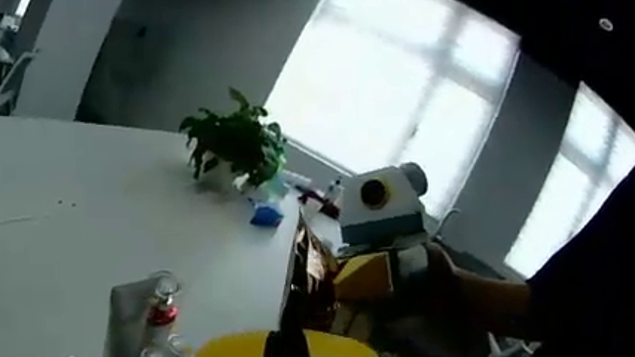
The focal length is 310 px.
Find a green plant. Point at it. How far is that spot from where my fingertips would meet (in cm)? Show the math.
Where the fingertips would meet: at (274, 309), depth ≈ 12.4 cm
Green plant: at (237, 137), depth ≈ 109.7 cm
Ahead = object depth - fingertip depth = 109.7 - 12.4 = 97.3 cm
Right of the fingertips ≈ -15.2 cm
Down from the fingertips ≈ -23.0 cm
Total distance = √(ahead² + right² + down²) = √(97.3² + (-15.2)² + (-23.0)²) = 101.1 cm
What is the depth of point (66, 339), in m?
0.32
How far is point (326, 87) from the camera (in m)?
2.56
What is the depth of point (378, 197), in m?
0.27
